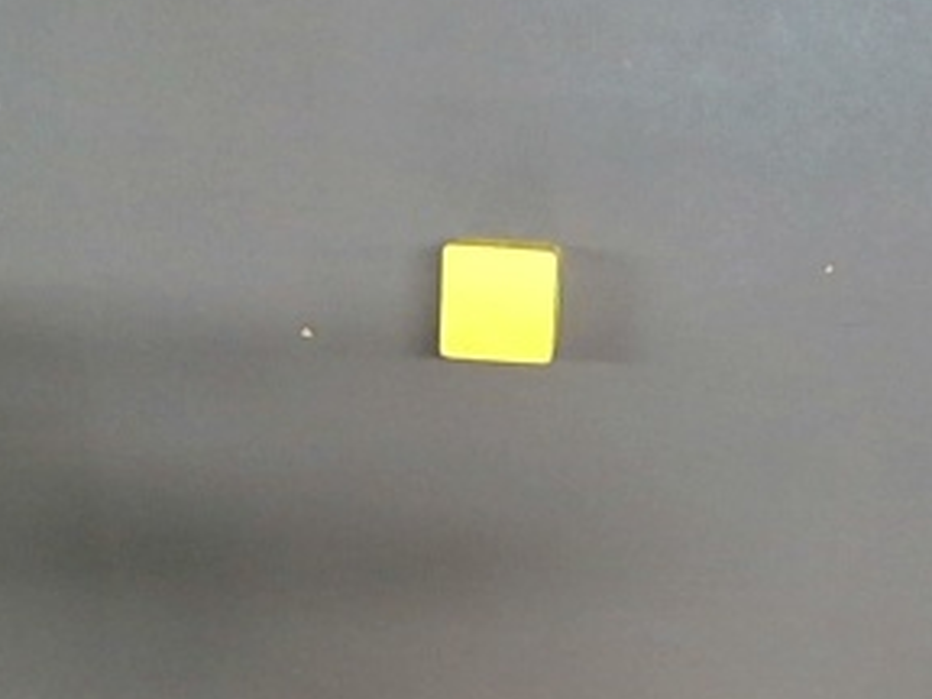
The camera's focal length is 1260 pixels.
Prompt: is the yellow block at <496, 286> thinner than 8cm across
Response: yes

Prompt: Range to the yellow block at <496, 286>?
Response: around 53.9cm

